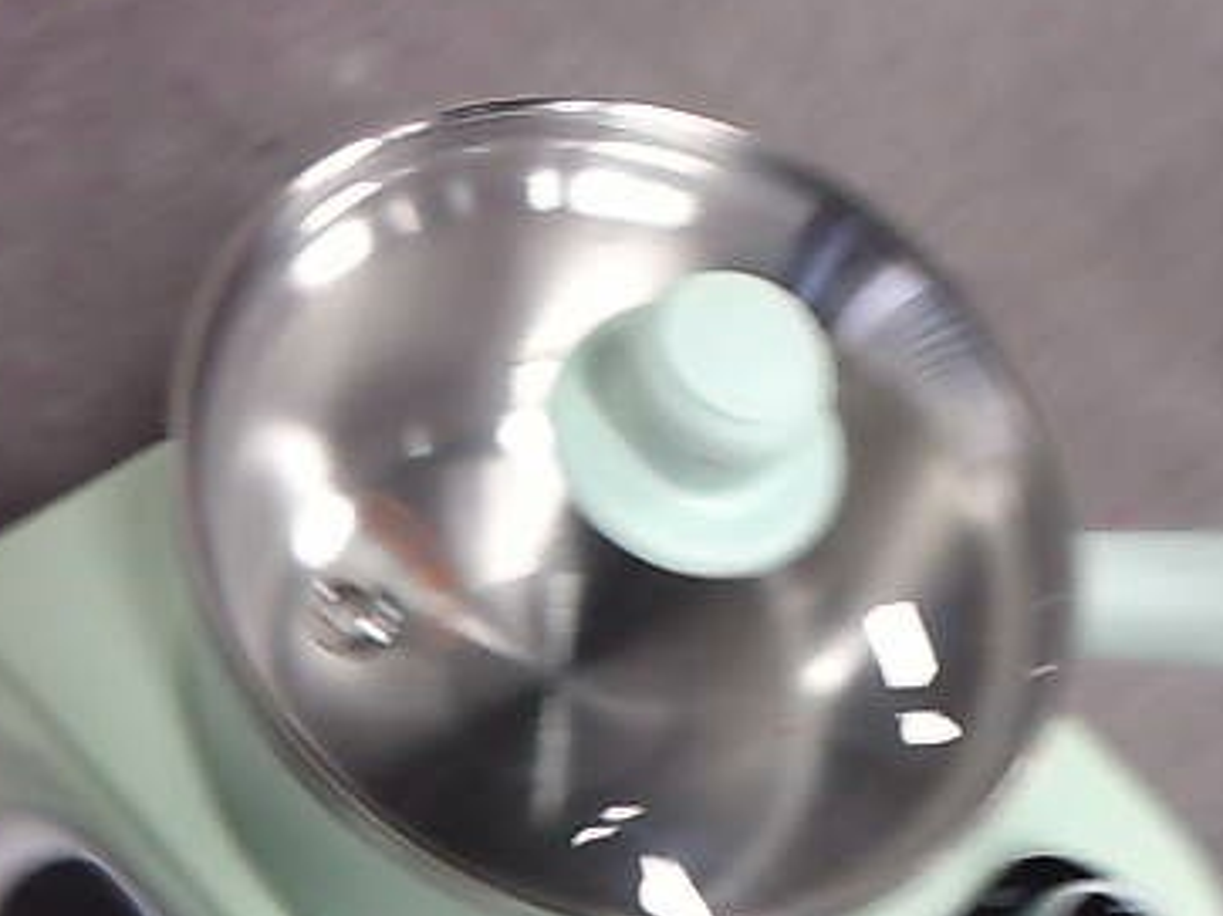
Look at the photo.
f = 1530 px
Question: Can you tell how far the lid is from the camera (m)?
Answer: 0.238

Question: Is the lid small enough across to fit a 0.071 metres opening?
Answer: no

